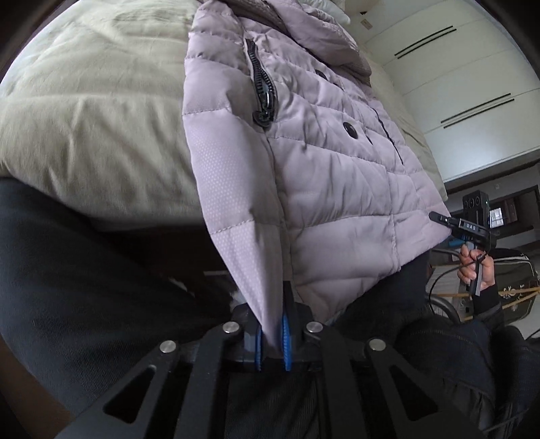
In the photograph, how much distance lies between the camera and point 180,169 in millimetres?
123

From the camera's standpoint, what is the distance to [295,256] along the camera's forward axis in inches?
5.38

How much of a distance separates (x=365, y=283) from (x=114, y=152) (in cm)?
22.7

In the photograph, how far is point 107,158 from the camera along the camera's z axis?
3.88 inches

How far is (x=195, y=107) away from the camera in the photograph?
9.6 centimetres

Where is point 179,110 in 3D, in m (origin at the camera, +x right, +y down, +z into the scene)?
(-0.069, -0.093, 0.126)

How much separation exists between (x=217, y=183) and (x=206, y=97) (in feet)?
0.188

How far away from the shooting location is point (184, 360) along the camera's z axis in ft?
0.198

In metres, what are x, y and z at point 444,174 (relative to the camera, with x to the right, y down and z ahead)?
(1.684, -0.566, 1.415)

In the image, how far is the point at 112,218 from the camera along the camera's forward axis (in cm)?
10.5

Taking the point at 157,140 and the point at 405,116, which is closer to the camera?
the point at 157,140

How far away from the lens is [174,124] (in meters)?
0.122

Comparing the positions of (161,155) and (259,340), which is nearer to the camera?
(259,340)

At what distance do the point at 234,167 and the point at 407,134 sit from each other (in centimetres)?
81.9

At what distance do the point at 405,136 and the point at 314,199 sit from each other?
0.687 meters

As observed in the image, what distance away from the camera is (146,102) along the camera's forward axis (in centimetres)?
11.5

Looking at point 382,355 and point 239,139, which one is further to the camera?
point 239,139
